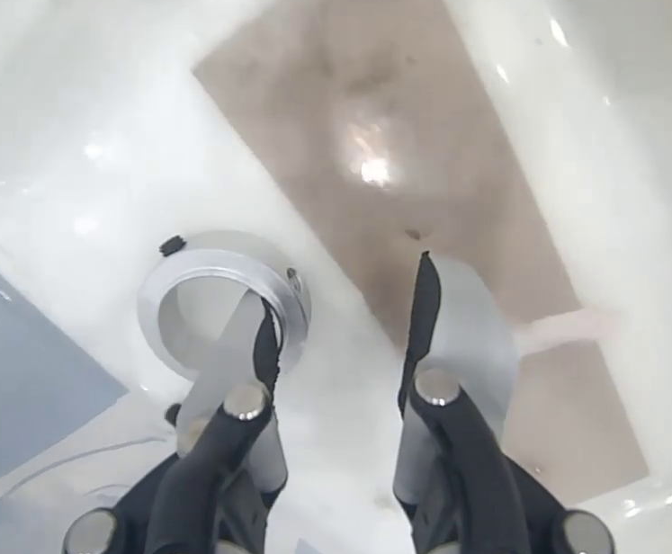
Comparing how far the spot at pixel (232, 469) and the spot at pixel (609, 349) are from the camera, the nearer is the spot at pixel (232, 469).
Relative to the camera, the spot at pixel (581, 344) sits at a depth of 13.8 centimetres.
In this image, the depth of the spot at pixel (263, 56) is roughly 10.4 centimetres.
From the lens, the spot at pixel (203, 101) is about 10.9 centimetres away.
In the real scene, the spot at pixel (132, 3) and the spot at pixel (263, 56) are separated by 3.2 centimetres, point to point.
